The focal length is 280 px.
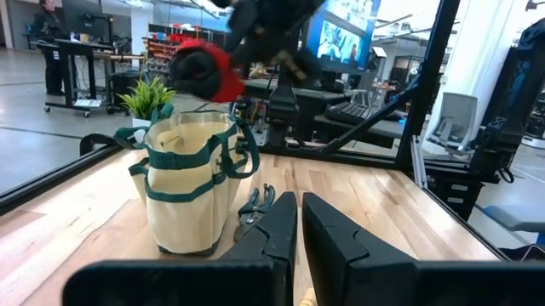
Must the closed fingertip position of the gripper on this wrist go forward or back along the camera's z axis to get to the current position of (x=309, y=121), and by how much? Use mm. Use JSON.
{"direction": "forward", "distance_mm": 681}

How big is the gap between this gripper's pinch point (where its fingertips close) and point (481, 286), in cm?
7.6

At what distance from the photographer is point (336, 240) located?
68mm

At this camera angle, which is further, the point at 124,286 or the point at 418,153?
the point at 418,153

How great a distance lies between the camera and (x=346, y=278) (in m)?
0.060

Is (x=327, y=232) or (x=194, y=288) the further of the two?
(x=327, y=232)

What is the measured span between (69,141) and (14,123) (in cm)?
61.6

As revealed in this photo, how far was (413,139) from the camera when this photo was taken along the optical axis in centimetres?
70.3

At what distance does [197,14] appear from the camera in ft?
10.816

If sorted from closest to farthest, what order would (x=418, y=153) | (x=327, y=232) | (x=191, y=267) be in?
(x=191, y=267) < (x=327, y=232) < (x=418, y=153)

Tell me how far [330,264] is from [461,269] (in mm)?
39

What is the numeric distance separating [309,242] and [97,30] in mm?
3804

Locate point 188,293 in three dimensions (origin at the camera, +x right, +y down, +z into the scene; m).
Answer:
(-0.011, 0.018, 0.036)

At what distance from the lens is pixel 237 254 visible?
60 mm

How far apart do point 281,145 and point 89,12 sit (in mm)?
3387

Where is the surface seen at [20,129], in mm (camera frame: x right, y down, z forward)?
(-2139, -217, 2289)

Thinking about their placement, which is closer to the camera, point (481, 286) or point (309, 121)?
point (481, 286)

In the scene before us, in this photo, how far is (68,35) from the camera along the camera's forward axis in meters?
2.860

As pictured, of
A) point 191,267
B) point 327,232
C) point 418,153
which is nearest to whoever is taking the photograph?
point 191,267

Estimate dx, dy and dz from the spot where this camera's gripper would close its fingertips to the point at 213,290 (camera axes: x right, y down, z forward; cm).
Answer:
(-1.8, -0.1, -7.4)

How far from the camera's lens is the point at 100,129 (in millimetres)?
2537

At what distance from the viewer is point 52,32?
2.914 metres

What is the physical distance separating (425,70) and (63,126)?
290.6 cm

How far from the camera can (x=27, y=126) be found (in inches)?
92.91

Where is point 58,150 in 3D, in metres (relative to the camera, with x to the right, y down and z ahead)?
(-1.640, -0.035, 2.065)

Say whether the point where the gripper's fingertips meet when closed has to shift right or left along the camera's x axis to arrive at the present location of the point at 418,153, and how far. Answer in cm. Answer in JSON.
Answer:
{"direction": "right", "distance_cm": 34.5}

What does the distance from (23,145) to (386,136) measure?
2545 mm
